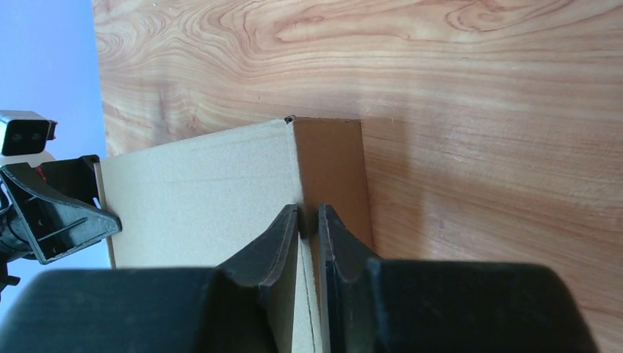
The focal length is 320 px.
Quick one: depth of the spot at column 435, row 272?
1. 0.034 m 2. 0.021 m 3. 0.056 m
1
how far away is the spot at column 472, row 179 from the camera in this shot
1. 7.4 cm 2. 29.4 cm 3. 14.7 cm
3
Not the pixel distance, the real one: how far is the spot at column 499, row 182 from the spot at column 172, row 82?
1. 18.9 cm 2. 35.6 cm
2
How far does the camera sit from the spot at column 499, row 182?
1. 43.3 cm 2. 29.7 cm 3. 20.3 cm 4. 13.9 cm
4
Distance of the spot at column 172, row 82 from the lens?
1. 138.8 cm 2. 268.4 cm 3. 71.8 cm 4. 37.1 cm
4
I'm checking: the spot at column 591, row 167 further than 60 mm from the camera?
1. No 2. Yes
2
